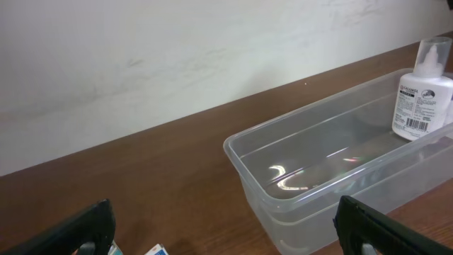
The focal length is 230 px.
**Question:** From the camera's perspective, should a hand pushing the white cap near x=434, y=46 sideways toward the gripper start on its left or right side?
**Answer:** Right

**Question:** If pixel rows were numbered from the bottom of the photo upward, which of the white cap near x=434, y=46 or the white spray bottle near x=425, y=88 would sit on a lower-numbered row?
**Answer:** The white spray bottle

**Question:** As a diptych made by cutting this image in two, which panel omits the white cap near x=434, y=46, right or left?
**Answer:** Left

